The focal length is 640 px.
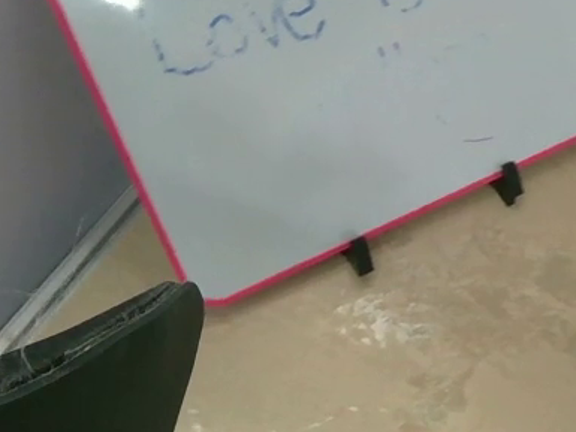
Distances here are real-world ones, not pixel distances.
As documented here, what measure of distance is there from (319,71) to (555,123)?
0.743 ft

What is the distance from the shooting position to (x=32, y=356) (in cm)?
10.5

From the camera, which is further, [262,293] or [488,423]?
[262,293]

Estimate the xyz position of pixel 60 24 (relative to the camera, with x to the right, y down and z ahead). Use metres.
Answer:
(-0.137, -0.119, 0.427)

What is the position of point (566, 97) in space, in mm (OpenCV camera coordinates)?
(249, -106, 538)

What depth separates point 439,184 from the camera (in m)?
0.529

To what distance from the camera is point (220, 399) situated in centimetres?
49.7

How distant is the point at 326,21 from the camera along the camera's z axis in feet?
1.537

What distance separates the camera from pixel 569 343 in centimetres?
49.6

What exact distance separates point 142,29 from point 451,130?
0.805 ft

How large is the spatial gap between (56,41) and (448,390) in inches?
14.90

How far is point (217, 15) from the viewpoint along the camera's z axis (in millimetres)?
448

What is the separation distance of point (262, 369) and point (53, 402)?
418mm

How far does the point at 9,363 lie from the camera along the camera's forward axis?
0.102 m

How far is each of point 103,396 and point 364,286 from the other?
17.01 inches

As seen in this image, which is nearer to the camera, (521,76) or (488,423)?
(488,423)

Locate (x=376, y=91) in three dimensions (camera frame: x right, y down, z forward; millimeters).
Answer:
(69, -96, 494)

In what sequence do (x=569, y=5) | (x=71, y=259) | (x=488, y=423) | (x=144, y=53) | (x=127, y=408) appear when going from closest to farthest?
(x=127, y=408) → (x=144, y=53) → (x=488, y=423) → (x=569, y=5) → (x=71, y=259)

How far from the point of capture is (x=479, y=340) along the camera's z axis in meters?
0.504

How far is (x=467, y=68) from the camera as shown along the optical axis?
50.6cm

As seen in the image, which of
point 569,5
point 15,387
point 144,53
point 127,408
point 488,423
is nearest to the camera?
point 15,387

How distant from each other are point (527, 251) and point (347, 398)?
199 mm

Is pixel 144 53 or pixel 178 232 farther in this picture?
pixel 178 232
